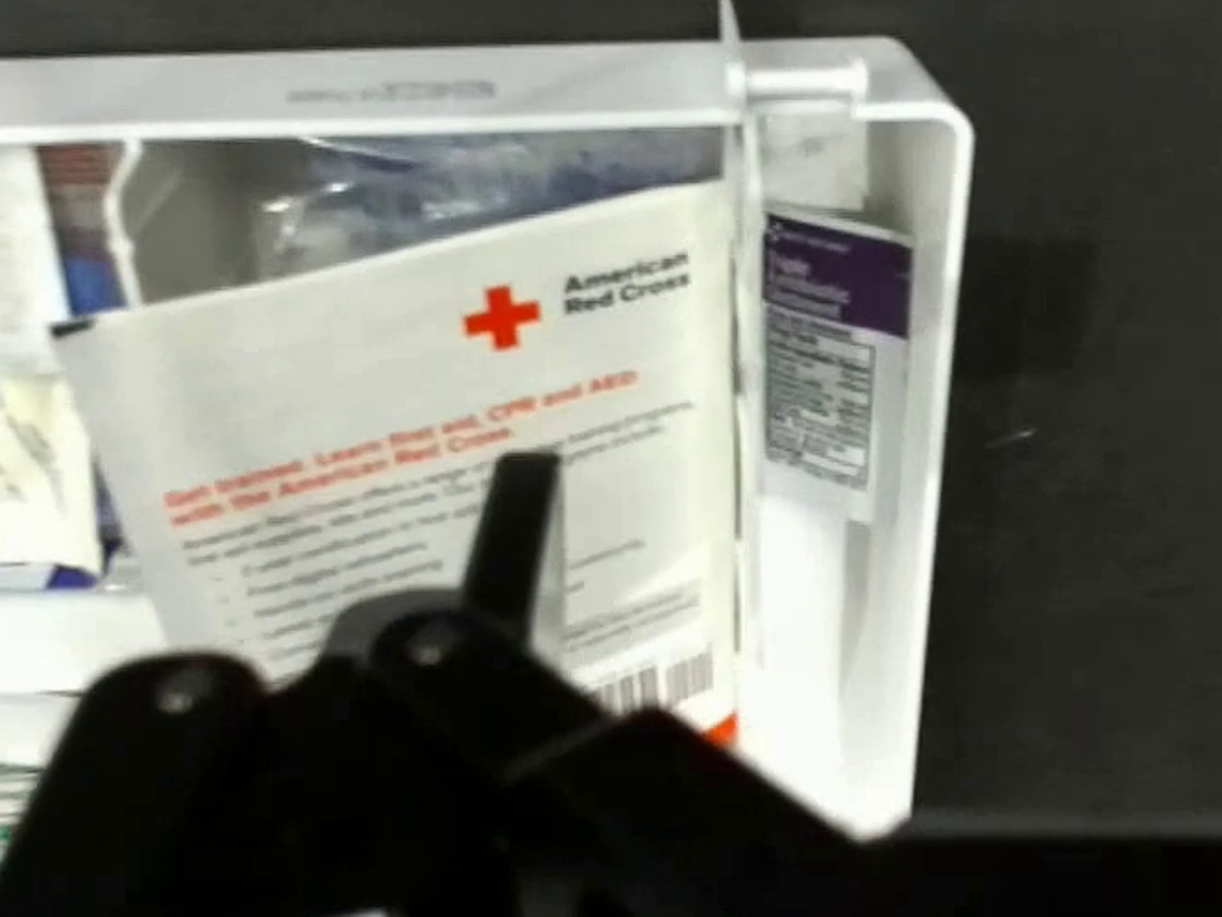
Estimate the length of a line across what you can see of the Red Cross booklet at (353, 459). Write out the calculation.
Physical size ~ 10.2 cm
Endpoints: (98, 464), (732, 454)
Apparent size = sqrt((732 - 98)**2 + (464 - 454)**2) = 634 px
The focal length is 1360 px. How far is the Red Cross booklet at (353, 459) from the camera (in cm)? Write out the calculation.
Distance = focal length * physical size / apparent size = 1360 * 10.2 / 634 = 21.9 cm
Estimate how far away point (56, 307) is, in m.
0.209
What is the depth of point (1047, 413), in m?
0.269
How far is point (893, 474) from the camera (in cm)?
24.6
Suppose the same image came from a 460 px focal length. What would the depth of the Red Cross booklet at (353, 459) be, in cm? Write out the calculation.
Distance = focal length * physical size / apparent size = 460 * 10.2 / 634 = 7.4 cm
